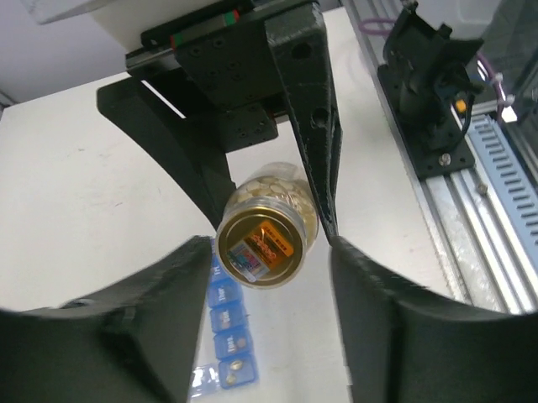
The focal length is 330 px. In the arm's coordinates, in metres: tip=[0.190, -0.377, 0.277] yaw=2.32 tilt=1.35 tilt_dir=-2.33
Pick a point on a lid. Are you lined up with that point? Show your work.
Lid: at (261, 241)
Where the gripper would land if lowered vertically: (269, 244)
Offset right in the picture ≈ -0.002 m
Offset up in the picture ≈ -0.002 m
Picture right, in the arm's axes = (cos(yaw), sin(yaw)) = (cos(2.32), sin(2.32)) = (-0.681, 0.732)
Picture up, in the arm's axes = (-sin(yaw), cos(yaw)) = (-0.732, -0.681)
Move = offset right × picture right + offset up × picture up = -0.002 × (-0.681, 0.732) + (-0.002) × (-0.732, -0.681) = (0.003, 0.000) m
New position = tip + move = (0.190, -0.377) + (0.003, 0.000) = (0.193, -0.377) m
Distance to move = √(0.003² + 0.000²) = 0.003 m
Lined up (within 0.02 m)? 0.003 < 0.02, so yes
